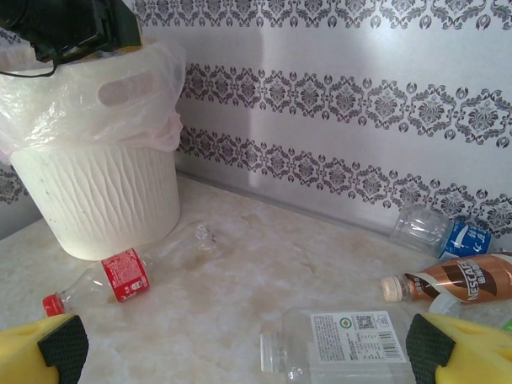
> Numbering them 1 and 2 from the right in this photo, which gets number 1, the squarish bottle at pixel (338, 349) or the red-labelled bottle at pixel (115, 282)?
the squarish bottle
> Cutting the photo along a vertical line between the brown bottle at pixel (456, 282) and the red-labelled bottle at pixel (115, 282), which half, right or left, would the red-labelled bottle at pixel (115, 282) end up in?
left
> Turn the image upside down: which of the squarish bottle at pixel (338, 349) or the red-labelled bottle at pixel (115, 282) would now appear lower?
the red-labelled bottle
> Does a band rising from the image's bottom edge touch the red-labelled bottle at pixel (115, 282) before it touches the squarish bottle at pixel (338, 349)?
no
> If the squarish bottle at pixel (338, 349) is the target, which direction of camera turn would correct the aim, left or right?
right
